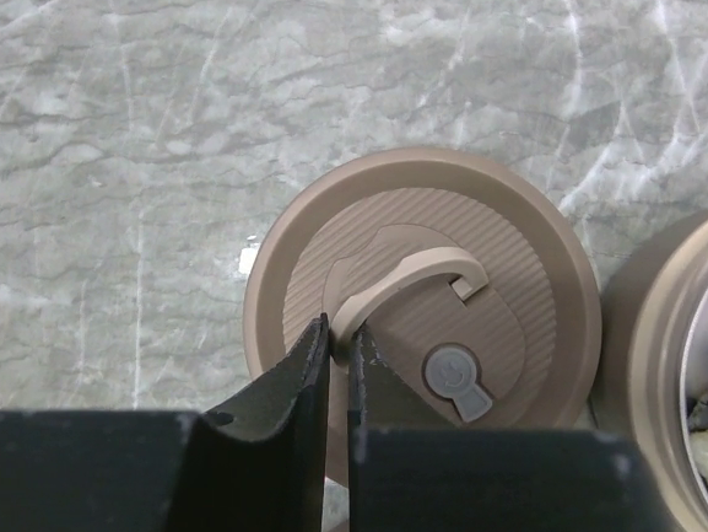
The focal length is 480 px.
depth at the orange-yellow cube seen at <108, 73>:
can't see any orange-yellow cube
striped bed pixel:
can't see any striped bed
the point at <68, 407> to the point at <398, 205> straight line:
14.9cm
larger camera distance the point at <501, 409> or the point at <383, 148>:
the point at <383, 148>
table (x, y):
<119, 124>
